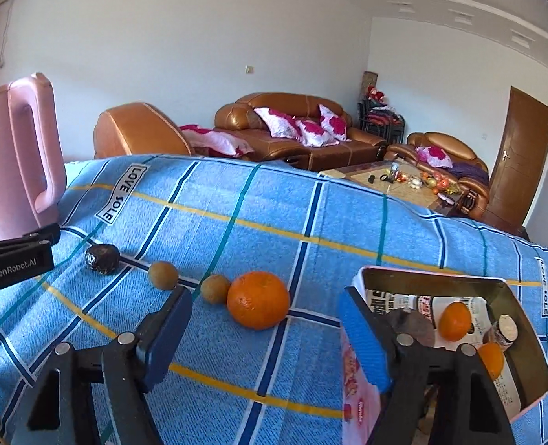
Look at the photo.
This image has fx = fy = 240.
Is the big orange at pixel (258,299) further away from the camera than the blue checked cloth at pixel (300,210)?
no

Tell me how far into the scene the dark wrinkled fruit at pixel (103,258) sits, measured from the camera.
about 182 millimetres

How far does the dark wrinkled fruit at pixel (103,258) sit from pixel (209,377)?
about 145 millimetres

Please report the distance between the lens and pixel (441,167).
about 2512 millimetres

